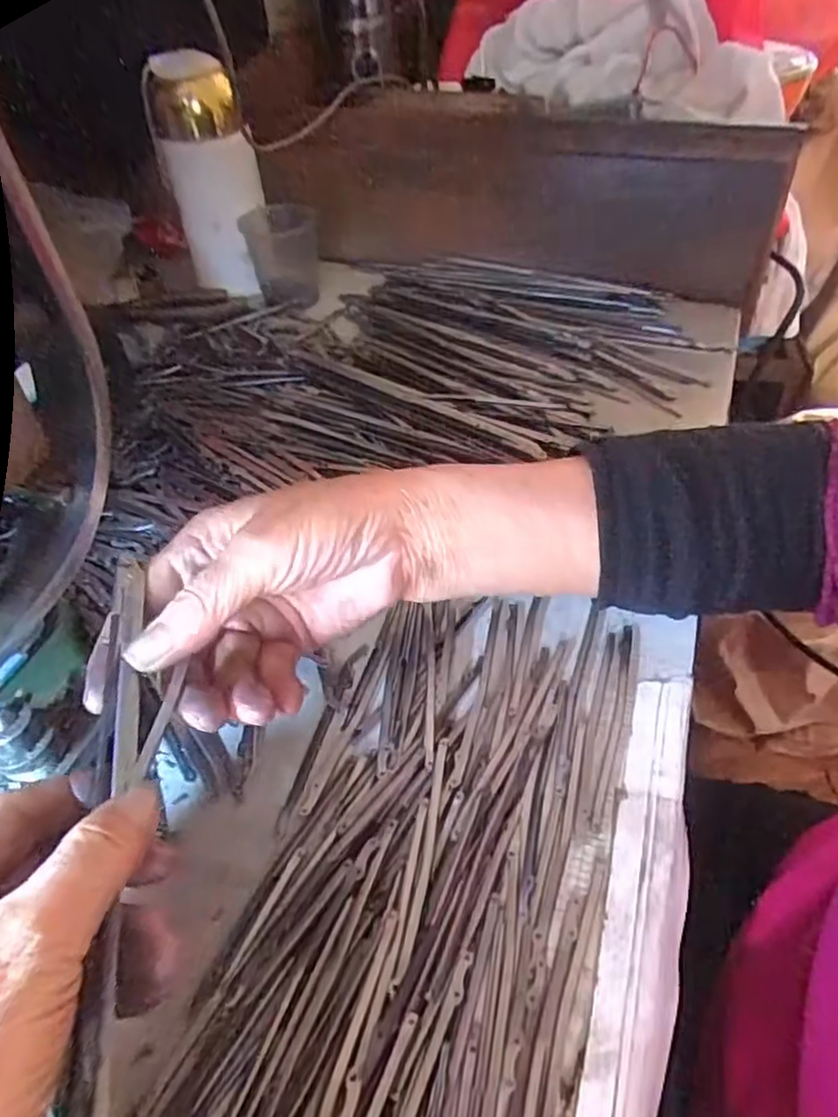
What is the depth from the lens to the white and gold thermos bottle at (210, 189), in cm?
50.0
